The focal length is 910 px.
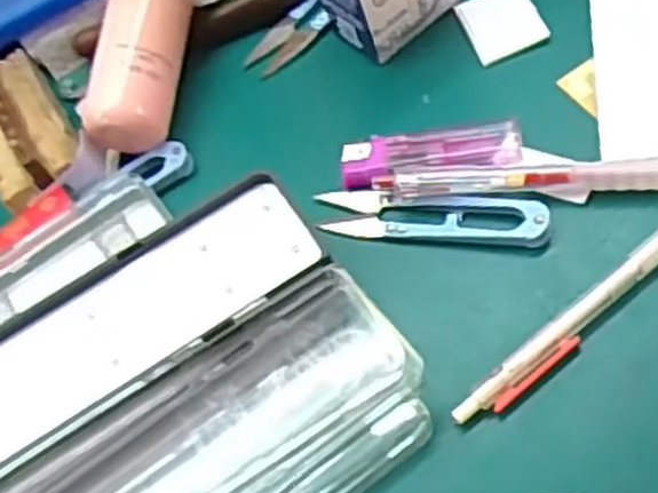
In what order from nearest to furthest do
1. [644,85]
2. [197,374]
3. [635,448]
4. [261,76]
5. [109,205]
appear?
[635,448], [197,374], [644,85], [109,205], [261,76]

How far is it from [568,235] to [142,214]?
190 mm

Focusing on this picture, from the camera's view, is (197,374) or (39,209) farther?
(39,209)

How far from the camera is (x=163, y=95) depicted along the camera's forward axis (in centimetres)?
44.1

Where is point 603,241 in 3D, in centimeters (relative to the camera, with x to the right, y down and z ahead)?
(11.1, -0.2, 35.9)

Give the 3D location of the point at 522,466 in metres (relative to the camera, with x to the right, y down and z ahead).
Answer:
(0.070, 0.080, 0.320)

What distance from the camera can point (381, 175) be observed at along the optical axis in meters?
0.39

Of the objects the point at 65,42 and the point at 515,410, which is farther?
the point at 65,42

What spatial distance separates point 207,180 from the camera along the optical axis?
0.44m

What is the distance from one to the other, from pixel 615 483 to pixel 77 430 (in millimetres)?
196

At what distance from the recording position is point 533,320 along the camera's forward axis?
353 mm

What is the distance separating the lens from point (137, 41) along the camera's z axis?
17.13 inches

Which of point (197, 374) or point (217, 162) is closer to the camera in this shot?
point (197, 374)

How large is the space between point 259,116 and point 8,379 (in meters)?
0.17

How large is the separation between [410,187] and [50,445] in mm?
173

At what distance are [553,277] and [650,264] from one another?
0.04 m

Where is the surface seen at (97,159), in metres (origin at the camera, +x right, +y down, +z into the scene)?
(-0.106, -0.039, 0.447)

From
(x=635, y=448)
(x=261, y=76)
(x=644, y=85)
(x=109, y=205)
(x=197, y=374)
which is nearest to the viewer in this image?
(x=635, y=448)

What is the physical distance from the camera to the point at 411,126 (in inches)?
16.54

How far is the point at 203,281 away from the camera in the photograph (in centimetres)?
36.7

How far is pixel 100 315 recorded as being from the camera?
14.70 inches

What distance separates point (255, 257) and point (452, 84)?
0.13 metres

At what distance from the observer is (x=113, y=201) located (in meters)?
0.42
